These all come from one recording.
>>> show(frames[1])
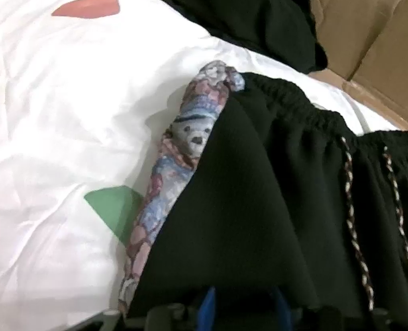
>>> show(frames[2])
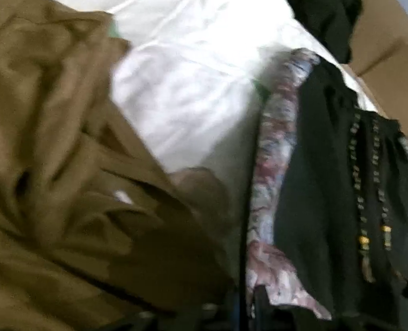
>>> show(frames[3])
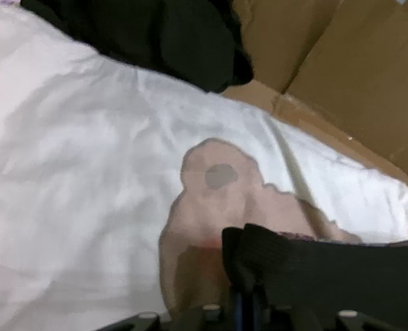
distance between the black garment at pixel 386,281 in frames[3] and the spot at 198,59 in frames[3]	27.9 centimetres
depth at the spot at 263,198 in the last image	24.4 centimetres
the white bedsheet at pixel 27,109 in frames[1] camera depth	21.6 centimetres
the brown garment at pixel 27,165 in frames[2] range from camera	16.1 centimetres
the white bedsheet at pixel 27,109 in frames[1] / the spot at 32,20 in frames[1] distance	11.5 centimetres
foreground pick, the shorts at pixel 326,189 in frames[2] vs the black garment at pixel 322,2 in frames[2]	the shorts
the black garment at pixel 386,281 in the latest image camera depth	17.1 centimetres
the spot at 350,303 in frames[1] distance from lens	17.9 centimetres
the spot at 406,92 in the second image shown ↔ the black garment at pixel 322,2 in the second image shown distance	33.5 centimetres
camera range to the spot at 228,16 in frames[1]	36.5 centimetres
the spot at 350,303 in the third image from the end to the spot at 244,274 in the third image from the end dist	9.0 centimetres
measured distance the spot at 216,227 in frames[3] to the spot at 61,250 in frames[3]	11.0 centimetres
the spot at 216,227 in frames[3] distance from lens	21.1 centimetres
